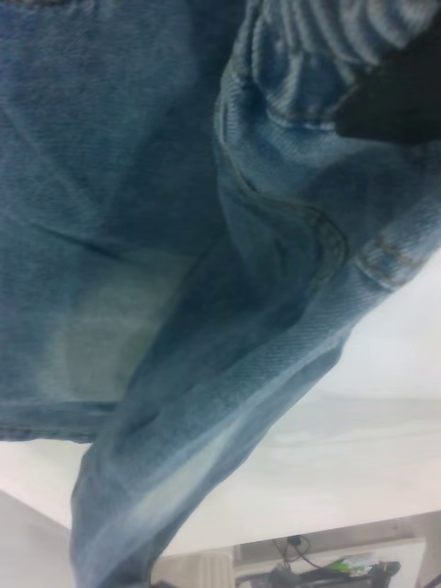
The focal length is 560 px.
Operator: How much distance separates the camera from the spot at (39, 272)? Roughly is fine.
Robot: That's 29 cm.
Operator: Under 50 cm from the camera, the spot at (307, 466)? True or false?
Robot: false
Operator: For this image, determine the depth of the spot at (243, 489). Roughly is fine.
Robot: 67 cm, roughly.
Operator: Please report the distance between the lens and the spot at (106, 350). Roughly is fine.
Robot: 34 cm or so.
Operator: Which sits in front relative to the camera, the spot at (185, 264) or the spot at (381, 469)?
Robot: The spot at (185, 264) is closer.
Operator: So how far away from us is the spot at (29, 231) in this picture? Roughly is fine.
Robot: That's 27 cm.
